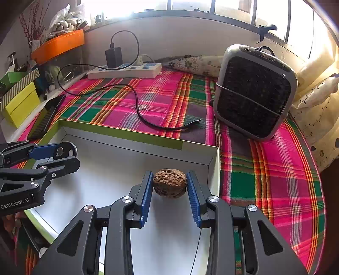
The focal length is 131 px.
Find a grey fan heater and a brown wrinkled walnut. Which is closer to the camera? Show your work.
Grey fan heater: pixel (253, 93), depth: about 13.7 cm
Brown wrinkled walnut: pixel (169, 186), depth: about 10.4 cm
Compare the depths: 10.4 < 13.7
Closer to the camera: brown wrinkled walnut
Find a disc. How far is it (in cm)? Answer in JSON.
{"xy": [66, 150], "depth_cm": 12.6}
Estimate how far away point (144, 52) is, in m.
0.382
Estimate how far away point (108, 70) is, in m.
0.330
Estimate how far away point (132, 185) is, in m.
0.132
